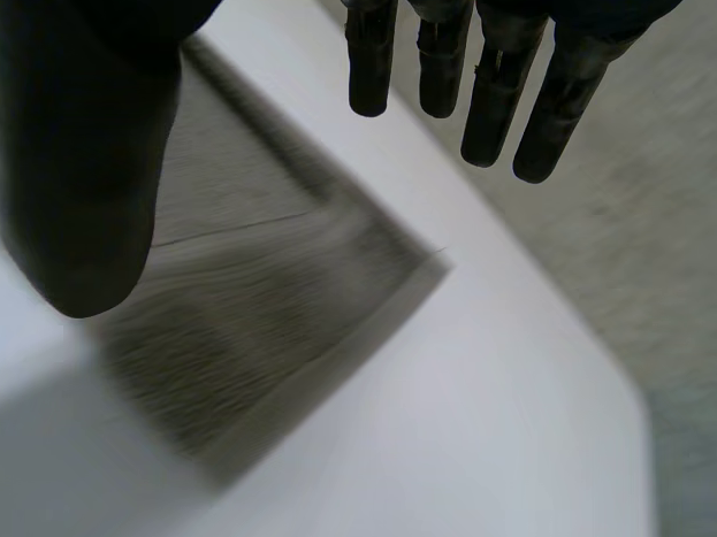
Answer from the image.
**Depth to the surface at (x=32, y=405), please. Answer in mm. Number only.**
162

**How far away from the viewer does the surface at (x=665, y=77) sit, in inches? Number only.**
19.5

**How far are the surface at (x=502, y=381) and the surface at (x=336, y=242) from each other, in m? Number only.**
0.184

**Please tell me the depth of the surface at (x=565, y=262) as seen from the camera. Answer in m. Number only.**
0.607

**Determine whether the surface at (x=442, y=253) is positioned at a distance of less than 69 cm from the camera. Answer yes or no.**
yes

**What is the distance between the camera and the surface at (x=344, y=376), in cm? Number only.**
26.9

